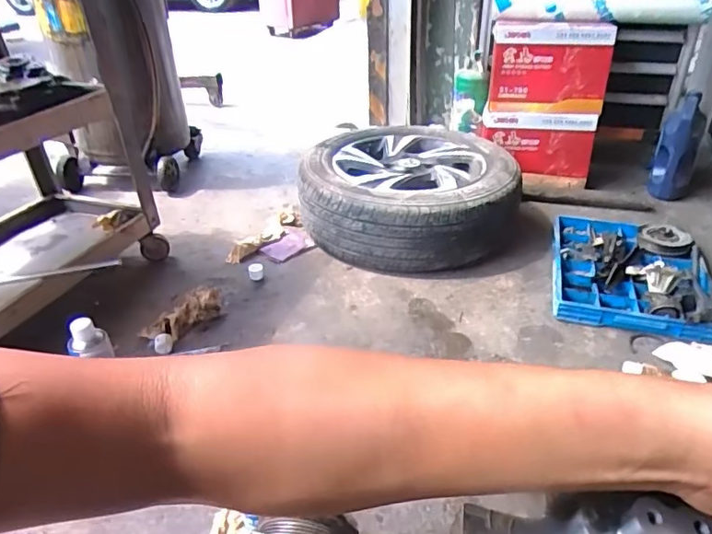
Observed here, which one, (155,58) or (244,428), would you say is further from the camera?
(155,58)

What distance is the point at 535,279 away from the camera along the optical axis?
1421mm

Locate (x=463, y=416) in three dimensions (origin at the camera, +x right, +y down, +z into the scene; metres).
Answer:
(0.049, 0.068, 0.245)

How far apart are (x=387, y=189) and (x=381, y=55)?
976 millimetres

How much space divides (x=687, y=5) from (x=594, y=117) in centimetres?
41.7

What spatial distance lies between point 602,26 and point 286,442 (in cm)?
181.9

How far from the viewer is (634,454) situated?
226 mm

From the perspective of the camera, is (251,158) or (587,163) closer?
(587,163)

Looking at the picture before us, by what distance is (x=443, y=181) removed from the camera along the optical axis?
1.50 metres

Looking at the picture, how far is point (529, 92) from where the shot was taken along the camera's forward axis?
70.54 inches

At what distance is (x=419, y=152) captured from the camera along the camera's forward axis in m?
1.70

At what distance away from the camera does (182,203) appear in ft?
6.19

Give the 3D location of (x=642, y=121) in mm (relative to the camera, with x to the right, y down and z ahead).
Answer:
(1066, -539, 1994)

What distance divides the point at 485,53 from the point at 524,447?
6.412 ft

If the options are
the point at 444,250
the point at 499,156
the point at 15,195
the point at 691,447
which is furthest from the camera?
the point at 15,195

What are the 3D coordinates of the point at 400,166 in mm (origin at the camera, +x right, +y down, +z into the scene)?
(130, -295, 1584)

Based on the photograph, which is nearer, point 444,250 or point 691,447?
point 691,447

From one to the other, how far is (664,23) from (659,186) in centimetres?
51.9

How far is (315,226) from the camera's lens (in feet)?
5.03

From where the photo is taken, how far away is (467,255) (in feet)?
4.74

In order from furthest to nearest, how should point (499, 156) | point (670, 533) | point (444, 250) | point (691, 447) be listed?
point (499, 156)
point (444, 250)
point (670, 533)
point (691, 447)

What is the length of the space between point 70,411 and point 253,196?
1.69 meters

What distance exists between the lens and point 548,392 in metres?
0.24
